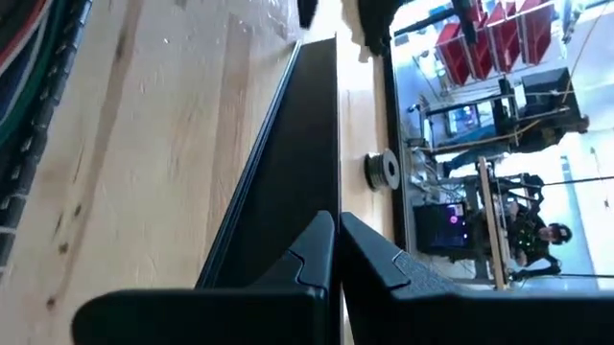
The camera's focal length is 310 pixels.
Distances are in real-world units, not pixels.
Input: What's the straight distance from pixel x=413, y=174 over to pixel x=391, y=172?
Output: 3.235 m
Input: So how far away from us is pixel x=283, y=275 in this picture?
Output: 0.063 m
Input: Compute the depth of pixel x=444, y=267 in camera coordinates.
Output: 3.353 m
Input: Is pixel x=95, y=210 nearer the camera than pixel x=413, y=174, or is it the reverse?
Output: pixel x=95, y=210
Input: Distance of pixel x=224, y=332 from the lens?
Output: 0.035 m
Input: How far off is pixel x=367, y=316 from whoever took this picture?
Output: 0.071 m
